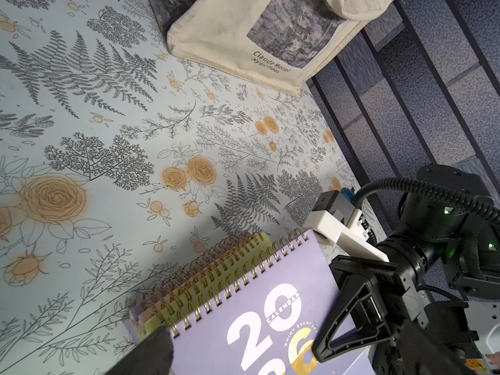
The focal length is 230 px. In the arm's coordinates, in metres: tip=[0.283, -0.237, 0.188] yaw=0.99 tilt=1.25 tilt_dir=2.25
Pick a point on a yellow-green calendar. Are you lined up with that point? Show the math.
Yellow-green calendar: pixel (200, 279)
Going straight down, the gripper lands at: (146, 366)
Offset right in the image ≈ 0.013 m
Offset up in the image ≈ 0.060 m
Image right, in the arm's axes = (cos(yaw), sin(yaw)) = (cos(0.99), sin(0.99)) = (0.549, 0.836)
Image up, in the arm's axes = (-sin(yaw), cos(yaw)) = (-0.836, 0.549)
Move = offset right · image right + offset up · image up = 0.013 · (0.549, 0.836) + 0.060 · (-0.836, 0.549) = (-0.043, 0.044) m
Goal = tip + move = (0.283, -0.237) + (-0.043, 0.044) = (0.240, -0.193) m
Distance to move = √((-0.043)² + 0.044²) = 0.062 m
Lined up (within 0.02 m)? 0.062 ≥ 0.02, so no
